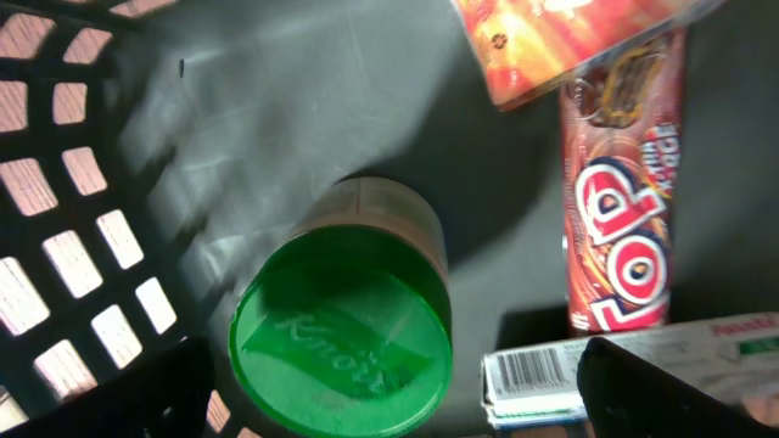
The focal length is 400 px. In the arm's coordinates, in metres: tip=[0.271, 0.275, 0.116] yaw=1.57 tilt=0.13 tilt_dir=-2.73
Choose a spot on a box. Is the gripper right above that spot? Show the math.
Box: pixel (718, 353)
Where the gripper would land: (391, 322)
Gap right in the picture ≈ 0.132 m
Gap up in the picture ≈ -0.041 m
Picture right, in the arm's axes = (cos(yaw), sin(yaw)) = (cos(1.57), sin(1.57)) = (0.001, 1.000)
Picture up, in the arm's axes = (-sin(yaw), cos(yaw)) = (-1.000, 0.001)
Move = gap right · picture right + gap up · picture up = 0.132 · (0.001, 1.000) + (-0.041) · (-1.000, 0.001) = (0.041, 0.132) m
New position = tip + move = (0.271, 0.275) + (0.041, 0.132) = (0.312, 0.407) m
Distance to move = √(0.041² + 0.132²) = 0.138 m
Lined up (within 0.02 m)? 0.138 ≥ 0.02, so no
